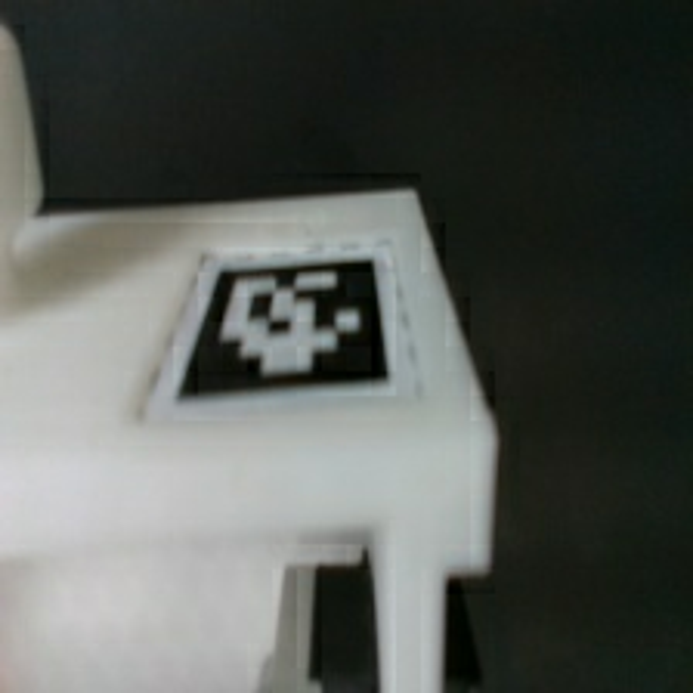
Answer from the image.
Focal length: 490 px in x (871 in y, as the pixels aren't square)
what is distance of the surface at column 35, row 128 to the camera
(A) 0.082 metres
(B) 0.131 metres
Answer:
B
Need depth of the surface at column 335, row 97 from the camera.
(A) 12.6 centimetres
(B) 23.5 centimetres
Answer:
A
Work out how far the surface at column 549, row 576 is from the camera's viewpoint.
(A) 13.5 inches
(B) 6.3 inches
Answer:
B
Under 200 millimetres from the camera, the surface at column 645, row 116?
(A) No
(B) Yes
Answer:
B
